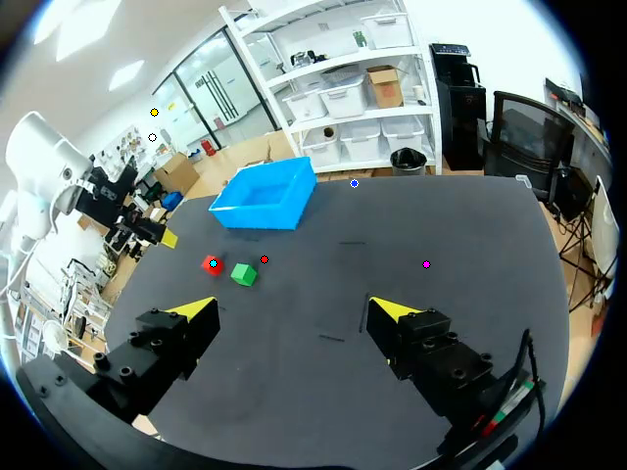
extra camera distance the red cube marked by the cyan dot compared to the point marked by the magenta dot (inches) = 5.8
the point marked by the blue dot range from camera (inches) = 17.5
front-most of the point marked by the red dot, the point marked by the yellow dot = point marked by the red dot
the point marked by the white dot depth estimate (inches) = 135.0
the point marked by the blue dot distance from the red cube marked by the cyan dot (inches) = 13.8
